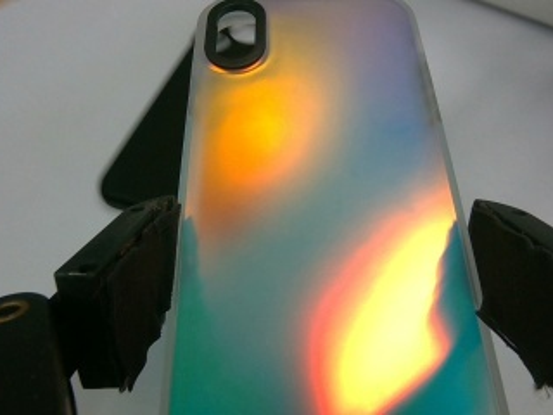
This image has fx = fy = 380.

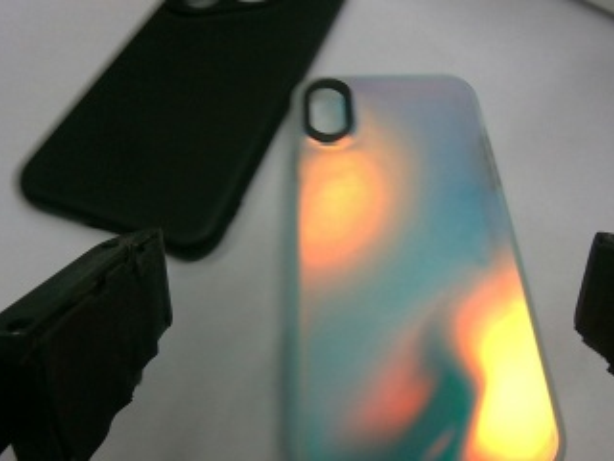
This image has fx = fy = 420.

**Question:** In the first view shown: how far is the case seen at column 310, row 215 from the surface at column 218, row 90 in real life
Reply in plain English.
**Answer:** The 3D distance between the surface at column 218, row 90 and the case seen at column 310, row 215 comes to 0.043 meters.

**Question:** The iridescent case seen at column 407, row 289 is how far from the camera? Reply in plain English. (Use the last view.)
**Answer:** The estimated depth of the iridescent case seen at column 407, row 289 from the camera is 0.138 meters.

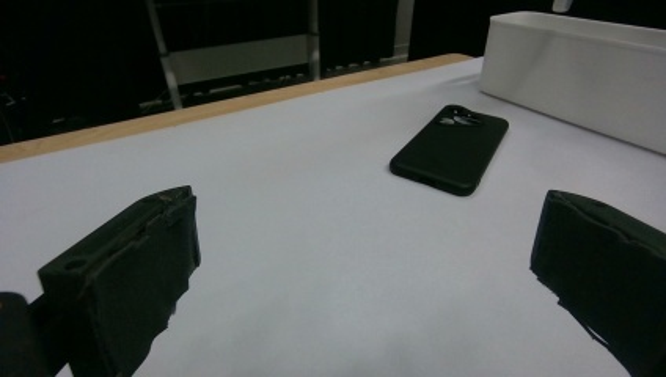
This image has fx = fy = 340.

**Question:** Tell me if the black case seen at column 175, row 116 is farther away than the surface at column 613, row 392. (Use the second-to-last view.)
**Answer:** Yes.

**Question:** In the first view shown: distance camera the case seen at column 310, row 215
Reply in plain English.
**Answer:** The estimated depth of the case seen at column 310, row 215 from the camera is 0.087 meters.

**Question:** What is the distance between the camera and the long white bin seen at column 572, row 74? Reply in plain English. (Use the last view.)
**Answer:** The long white bin seen at column 572, row 74 is at a depth of 0.373 meters.

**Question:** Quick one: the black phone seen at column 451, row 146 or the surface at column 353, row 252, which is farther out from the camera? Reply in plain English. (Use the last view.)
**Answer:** Comparing how far the surface at column 353, row 252 and the black phone seen at column 451, row 146 are from the camera, the farther is the black phone seen at column 451, row 146.

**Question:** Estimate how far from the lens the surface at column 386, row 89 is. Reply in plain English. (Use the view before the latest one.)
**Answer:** The z-distance from the camera to the surface at column 386, row 89 is 0.178 meters.

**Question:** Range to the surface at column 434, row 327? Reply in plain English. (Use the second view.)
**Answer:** Looking through the camera, the surface at column 434, row 327 is about 0.131 meters away.

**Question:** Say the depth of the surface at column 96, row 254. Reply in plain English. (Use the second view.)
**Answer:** The range from the camera to the surface at column 96, row 254 is 0.080 meters.

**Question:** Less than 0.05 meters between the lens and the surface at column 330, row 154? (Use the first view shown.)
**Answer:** No.

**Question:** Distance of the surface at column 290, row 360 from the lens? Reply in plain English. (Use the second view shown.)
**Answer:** The scene depth at the surface at column 290, row 360 is 0.129 meters.

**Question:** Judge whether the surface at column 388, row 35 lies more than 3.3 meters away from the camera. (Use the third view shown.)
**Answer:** No.

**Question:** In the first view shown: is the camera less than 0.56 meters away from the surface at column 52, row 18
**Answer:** Yes.

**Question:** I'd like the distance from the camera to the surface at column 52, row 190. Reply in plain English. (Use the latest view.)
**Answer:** The surface at column 52, row 190 lies at roughly 0.283 meters from the camera.

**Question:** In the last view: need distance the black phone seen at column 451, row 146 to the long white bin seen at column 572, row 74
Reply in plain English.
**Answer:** Measured point to point, the black phone seen at column 451, row 146 and the long white bin seen at column 572, row 74 are 0.177 meters apart.

